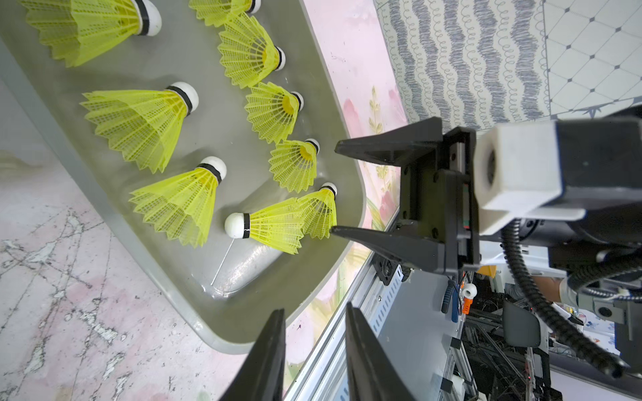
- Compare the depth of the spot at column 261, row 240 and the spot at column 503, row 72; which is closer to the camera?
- the spot at column 261, row 240
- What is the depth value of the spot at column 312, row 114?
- approx. 31.9 cm
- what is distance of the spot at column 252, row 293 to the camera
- approx. 26.1 cm
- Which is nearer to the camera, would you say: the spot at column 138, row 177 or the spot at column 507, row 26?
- the spot at column 138, row 177
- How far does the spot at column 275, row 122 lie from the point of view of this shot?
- approx. 29.2 cm
